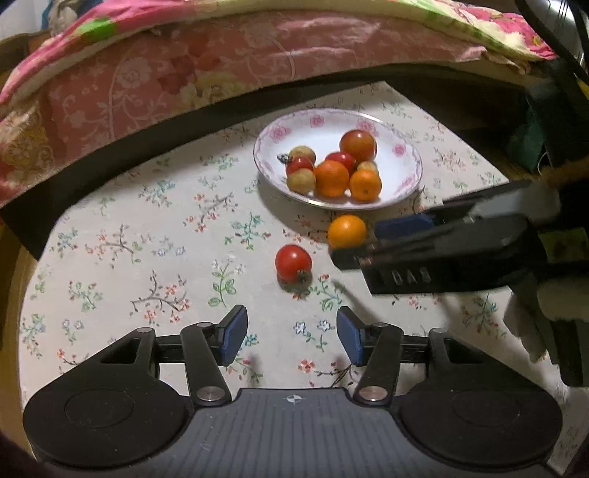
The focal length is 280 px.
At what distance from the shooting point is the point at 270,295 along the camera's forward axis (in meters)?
0.216

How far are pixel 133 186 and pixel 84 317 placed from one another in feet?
0.560

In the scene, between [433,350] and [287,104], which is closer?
[433,350]

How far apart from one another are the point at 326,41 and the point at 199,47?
176mm

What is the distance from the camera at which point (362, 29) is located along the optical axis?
31.2 cm

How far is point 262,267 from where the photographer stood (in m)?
0.231

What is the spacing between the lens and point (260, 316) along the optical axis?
0.673 feet

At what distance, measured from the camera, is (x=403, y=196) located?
23.5 cm

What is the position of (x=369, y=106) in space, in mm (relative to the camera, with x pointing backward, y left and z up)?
(-392, -122, 230)

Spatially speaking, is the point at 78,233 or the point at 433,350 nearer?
the point at 433,350

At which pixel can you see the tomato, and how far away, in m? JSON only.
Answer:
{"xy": [293, 263], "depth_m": 0.209}

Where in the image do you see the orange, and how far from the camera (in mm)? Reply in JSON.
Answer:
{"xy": [347, 232], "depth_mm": 221}

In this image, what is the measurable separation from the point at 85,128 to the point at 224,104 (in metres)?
0.185

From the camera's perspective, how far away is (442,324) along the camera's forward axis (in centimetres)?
19.9

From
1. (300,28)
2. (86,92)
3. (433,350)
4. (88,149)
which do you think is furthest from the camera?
(300,28)

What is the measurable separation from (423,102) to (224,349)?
0.591 meters

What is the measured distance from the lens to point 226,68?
281 millimetres

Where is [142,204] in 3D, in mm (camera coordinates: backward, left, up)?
(-274, 170, 50)

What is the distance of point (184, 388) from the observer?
6.63 inches
